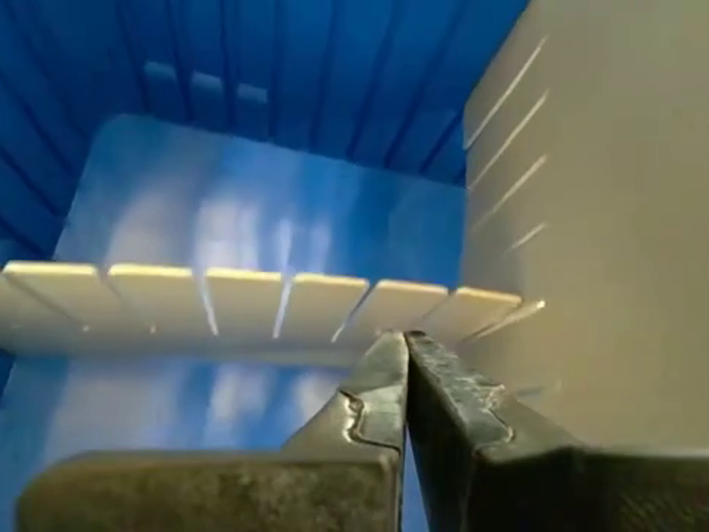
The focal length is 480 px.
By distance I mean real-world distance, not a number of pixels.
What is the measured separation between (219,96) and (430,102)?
0.404ft

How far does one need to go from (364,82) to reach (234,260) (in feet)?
0.410

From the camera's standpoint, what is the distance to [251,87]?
0.892 ft

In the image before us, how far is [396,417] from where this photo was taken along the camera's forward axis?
0.215 feet

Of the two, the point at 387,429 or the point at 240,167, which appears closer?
the point at 387,429

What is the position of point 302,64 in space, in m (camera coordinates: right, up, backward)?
(-0.028, 0.107, -0.253)

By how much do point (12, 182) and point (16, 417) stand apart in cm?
11.5

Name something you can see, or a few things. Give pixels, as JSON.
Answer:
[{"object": "crossing divider", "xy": [219, 302]}]

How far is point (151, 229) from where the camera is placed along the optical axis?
0.920ft

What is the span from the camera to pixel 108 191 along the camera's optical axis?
28.4cm

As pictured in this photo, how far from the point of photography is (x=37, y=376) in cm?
24.2

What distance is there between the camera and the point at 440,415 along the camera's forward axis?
71 mm

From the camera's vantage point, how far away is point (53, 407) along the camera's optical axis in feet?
0.780

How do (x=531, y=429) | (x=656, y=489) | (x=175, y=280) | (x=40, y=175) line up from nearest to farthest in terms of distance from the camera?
(x=656, y=489) < (x=531, y=429) < (x=175, y=280) < (x=40, y=175)

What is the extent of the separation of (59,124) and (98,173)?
0.118ft

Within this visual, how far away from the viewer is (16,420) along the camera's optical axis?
0.233 metres

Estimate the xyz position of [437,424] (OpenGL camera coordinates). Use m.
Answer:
(0.013, -0.024, -0.073)

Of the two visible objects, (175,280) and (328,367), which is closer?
(175,280)
